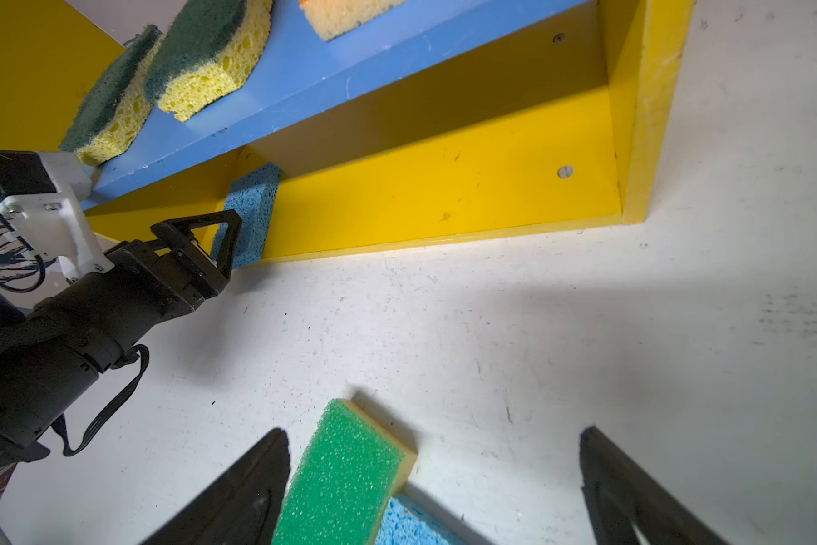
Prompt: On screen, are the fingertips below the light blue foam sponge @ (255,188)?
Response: yep

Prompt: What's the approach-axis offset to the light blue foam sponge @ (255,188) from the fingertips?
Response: 30.7 centimeters

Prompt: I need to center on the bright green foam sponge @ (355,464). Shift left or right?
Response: left

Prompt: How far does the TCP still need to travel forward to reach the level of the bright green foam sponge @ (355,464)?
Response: 5.7 centimeters

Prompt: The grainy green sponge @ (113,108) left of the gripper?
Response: yep

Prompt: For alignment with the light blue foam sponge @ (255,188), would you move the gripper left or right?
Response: left

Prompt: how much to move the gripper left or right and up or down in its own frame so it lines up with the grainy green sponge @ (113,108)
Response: left by 23.5 centimeters, then up by 8.3 centimeters

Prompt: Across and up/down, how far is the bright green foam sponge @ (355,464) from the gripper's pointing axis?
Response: left by 4.8 centimeters, then down by 10.2 centimeters

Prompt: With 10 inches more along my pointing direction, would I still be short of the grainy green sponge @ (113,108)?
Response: nope

